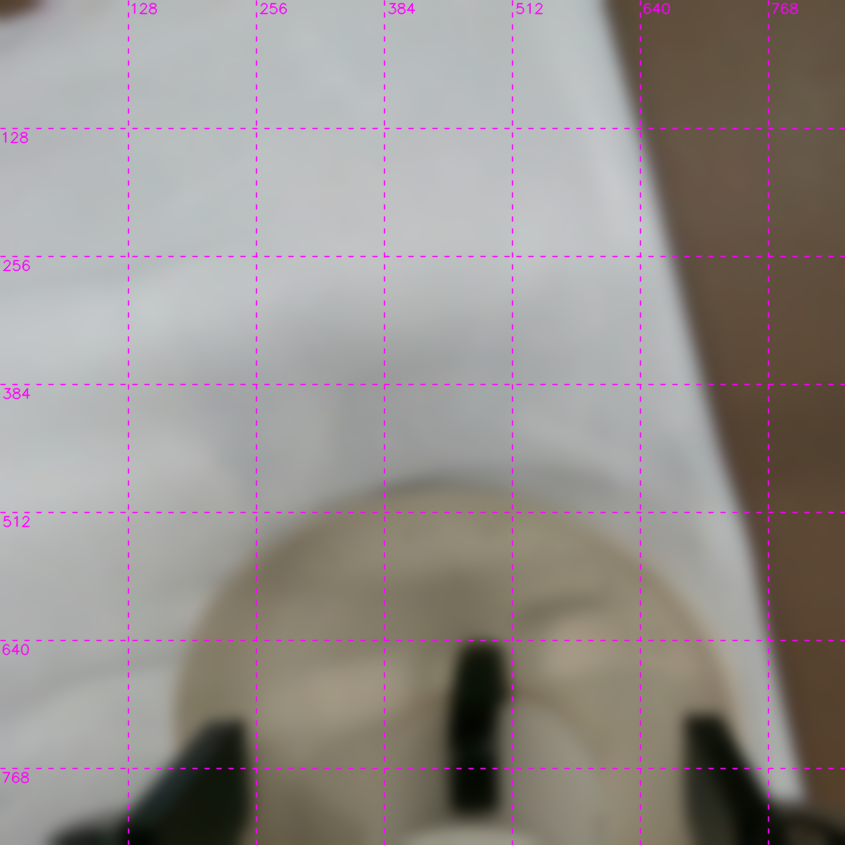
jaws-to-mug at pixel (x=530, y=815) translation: 1.6 cm right, 6.2 cm down, 6.6 cm forward
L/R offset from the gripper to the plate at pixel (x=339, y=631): 6.0 cm left
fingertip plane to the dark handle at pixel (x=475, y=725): 6.8 cm
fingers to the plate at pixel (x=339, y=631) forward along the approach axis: 13.8 cm
